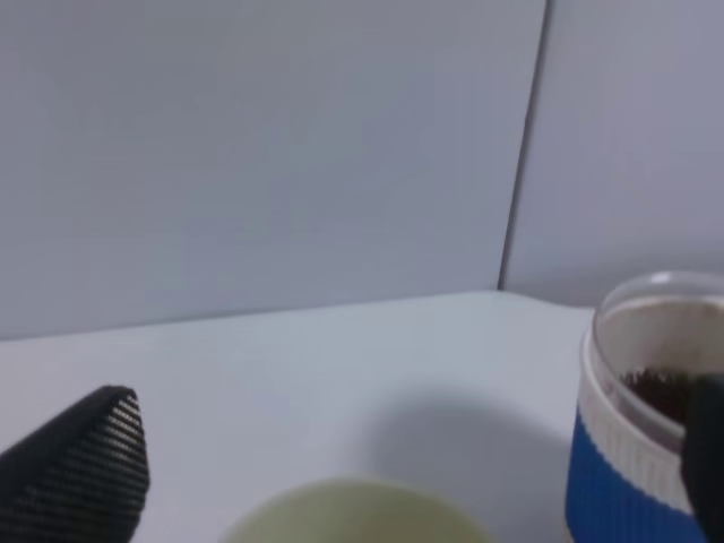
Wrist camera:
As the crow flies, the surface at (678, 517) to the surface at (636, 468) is 2 cm.
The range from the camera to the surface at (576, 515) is 25 cm.
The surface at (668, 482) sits 20 cm from the camera.
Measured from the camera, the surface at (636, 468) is 21 cm away.
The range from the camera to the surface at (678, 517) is 21 cm.
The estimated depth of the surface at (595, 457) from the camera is 22 cm.
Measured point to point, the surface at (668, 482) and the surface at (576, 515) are 5 cm apart.
